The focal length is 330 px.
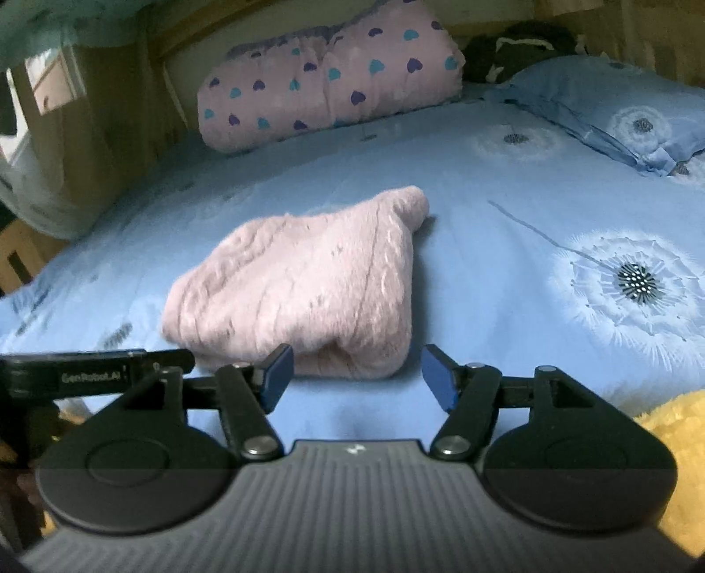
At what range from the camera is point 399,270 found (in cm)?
20.9

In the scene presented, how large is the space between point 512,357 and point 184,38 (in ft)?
5.895

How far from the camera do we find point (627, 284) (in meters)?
0.201

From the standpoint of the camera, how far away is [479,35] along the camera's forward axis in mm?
1037

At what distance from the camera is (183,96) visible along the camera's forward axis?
138.9 centimetres

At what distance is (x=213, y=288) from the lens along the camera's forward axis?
241 mm

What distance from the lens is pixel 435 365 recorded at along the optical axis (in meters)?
0.113

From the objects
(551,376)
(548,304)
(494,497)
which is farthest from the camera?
(548,304)

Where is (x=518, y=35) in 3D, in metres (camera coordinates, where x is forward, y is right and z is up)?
(0.900, 0.619, 0.915)

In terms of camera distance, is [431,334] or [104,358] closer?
[104,358]

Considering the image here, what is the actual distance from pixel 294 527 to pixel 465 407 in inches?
1.96

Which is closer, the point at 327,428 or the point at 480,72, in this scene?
the point at 327,428

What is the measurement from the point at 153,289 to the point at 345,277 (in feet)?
1.286

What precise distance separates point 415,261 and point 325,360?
0.472 feet

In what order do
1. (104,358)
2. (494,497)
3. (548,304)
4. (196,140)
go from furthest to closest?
(196,140)
(548,304)
(104,358)
(494,497)

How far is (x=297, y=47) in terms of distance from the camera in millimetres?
823

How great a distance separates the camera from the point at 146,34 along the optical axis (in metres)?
1.066

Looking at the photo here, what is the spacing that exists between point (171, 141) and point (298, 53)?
3.210ft

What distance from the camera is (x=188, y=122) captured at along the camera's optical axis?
148.9cm

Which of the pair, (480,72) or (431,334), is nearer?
(431,334)

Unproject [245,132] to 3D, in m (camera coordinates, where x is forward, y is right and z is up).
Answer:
(0.924, -0.355, 0.444)

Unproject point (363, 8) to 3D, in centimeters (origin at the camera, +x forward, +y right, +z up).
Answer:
(107.5, 2.2, 114.8)

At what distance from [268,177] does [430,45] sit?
55.2 centimetres
